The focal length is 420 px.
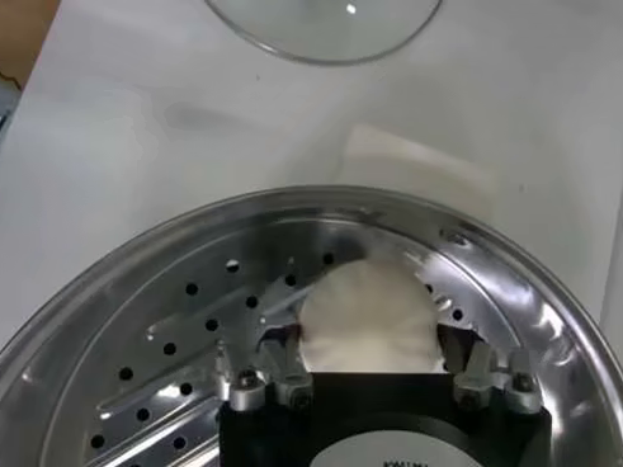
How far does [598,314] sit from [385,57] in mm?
354

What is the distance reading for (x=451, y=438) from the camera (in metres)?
0.129

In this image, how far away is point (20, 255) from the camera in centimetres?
37.8

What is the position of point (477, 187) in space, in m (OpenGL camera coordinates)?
(0.084, 0.023, -0.203)

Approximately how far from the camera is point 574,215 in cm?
42.6

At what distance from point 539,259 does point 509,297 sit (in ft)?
0.801

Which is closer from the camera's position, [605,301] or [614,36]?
[605,301]

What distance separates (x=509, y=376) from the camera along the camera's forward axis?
0.494 feet

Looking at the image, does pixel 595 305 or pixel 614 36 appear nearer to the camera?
pixel 595 305

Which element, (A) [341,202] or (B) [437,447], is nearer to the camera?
(B) [437,447]

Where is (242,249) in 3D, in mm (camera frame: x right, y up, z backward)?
(-38, -9, -240)

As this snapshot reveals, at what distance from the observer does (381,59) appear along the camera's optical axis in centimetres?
42.6

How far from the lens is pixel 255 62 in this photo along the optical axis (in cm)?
41.5

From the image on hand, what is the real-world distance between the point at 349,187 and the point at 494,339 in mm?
150

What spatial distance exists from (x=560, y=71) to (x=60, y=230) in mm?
534

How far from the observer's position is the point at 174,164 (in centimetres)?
39.7

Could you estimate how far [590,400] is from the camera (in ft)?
0.604

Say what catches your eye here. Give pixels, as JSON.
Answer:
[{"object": "small round off-white baozi", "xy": [366, 324]}]
